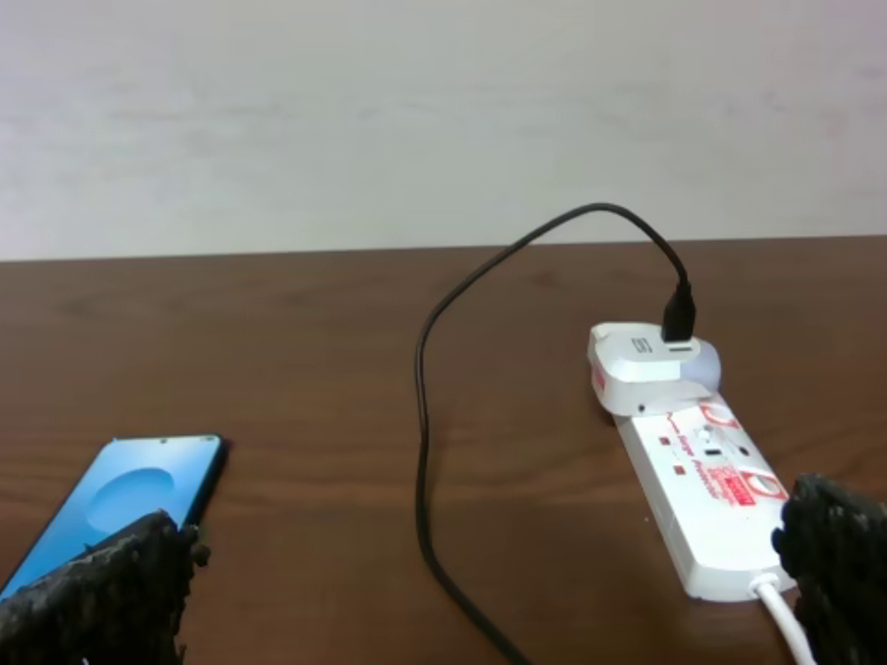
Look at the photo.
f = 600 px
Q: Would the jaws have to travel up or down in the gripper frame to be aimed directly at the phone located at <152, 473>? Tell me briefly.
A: It's down.
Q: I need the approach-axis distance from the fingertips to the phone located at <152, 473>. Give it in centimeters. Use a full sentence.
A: Projected onto the approach axis, the distance from the fingertips to the phone located at <152, 473> comes to 19.0 centimeters.
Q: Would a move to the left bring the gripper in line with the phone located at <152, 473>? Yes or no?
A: Yes.
